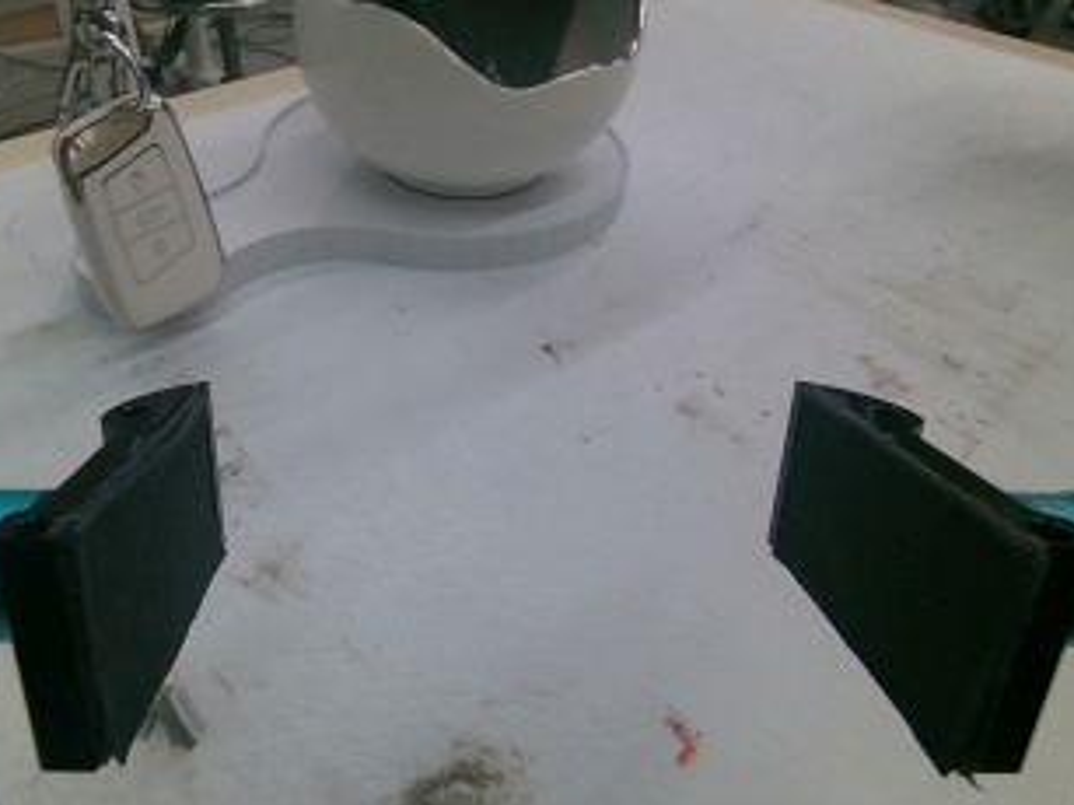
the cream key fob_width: 3.9 cm
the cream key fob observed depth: 22.7 cm
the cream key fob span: 6.5 cm
